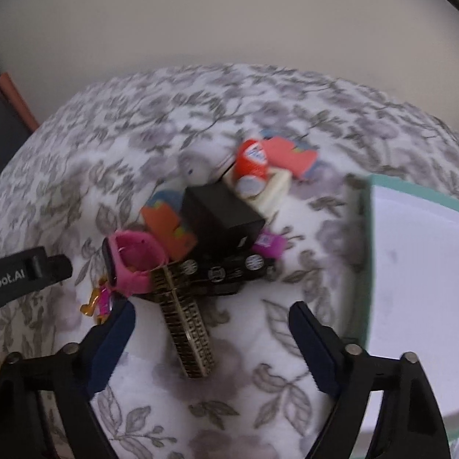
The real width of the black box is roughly four centimetres.
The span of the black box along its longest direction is six centimetres.
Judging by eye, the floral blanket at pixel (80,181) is twenty-eight centimetres from the camera.
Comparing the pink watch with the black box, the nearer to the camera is the black box.
